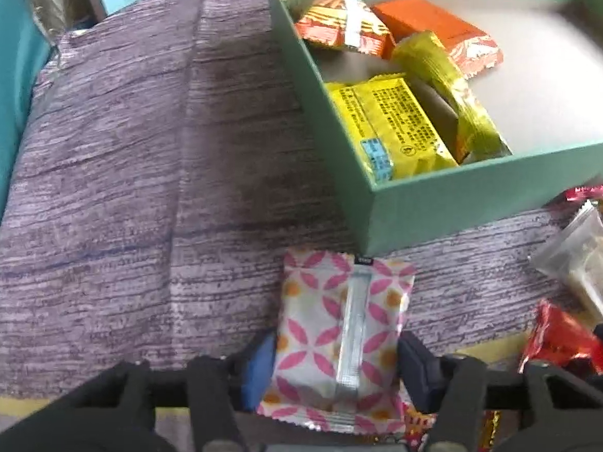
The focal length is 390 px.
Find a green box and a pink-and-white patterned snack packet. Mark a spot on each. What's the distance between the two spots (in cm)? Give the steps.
Green box: pixel (388, 216), depth ≈ 15.6 cm
Pink-and-white patterned snack packet: pixel (334, 380), depth ≈ 14.0 cm
Offset in the image plane ≈ 6.7 cm
Depth offset = 15.6 − 14.0 = 1.6 cm
Distance = √(offset in the image plane² + depth offset²) = √(6.7² + 1.6²) = 6.9 cm
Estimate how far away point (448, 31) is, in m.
0.248
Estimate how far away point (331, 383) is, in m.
0.140
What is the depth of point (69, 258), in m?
0.191
